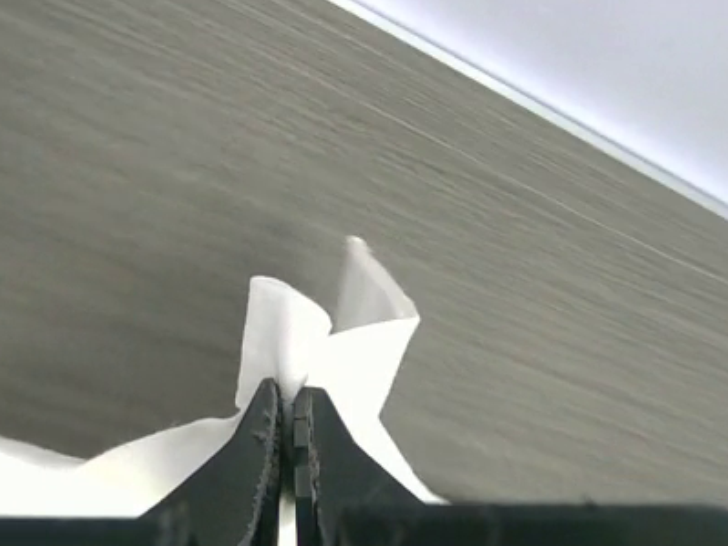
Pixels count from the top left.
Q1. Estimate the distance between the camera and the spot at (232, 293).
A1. roughly 12.9 in

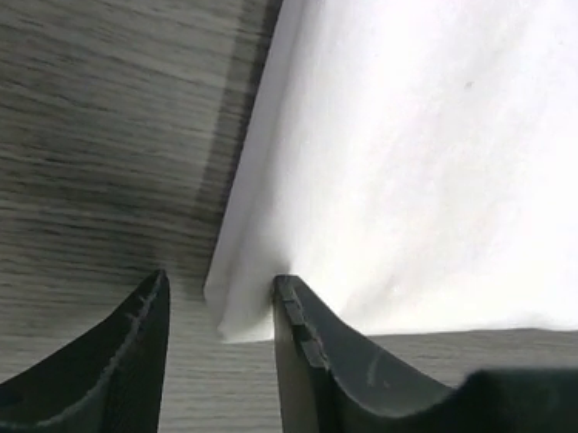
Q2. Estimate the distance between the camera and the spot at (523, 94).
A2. roughly 6.8 in

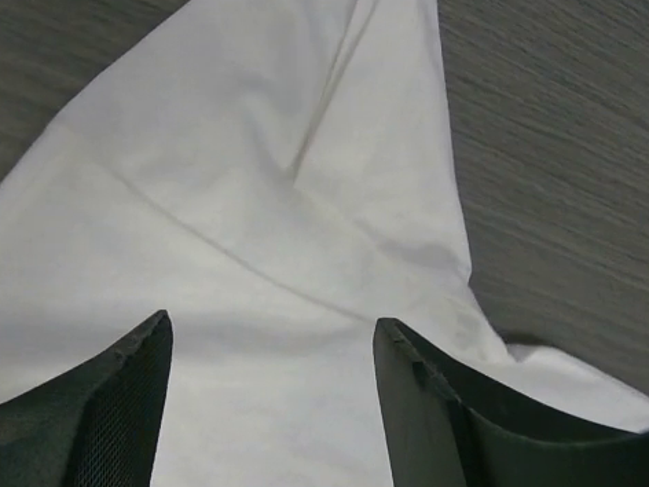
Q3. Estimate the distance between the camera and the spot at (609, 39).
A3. roughly 10.4 in

